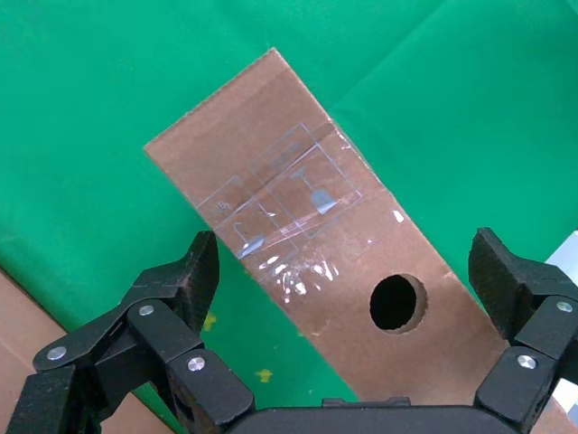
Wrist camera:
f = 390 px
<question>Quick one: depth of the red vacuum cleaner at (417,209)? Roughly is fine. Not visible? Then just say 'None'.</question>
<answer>None</answer>
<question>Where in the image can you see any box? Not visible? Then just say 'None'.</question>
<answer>(294,207)</answer>
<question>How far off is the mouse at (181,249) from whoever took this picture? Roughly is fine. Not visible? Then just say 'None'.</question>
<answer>None</answer>
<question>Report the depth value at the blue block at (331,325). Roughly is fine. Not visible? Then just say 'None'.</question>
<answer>None</answer>
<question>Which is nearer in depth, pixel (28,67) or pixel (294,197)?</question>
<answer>It looks like pixel (294,197) is nearer.</answer>
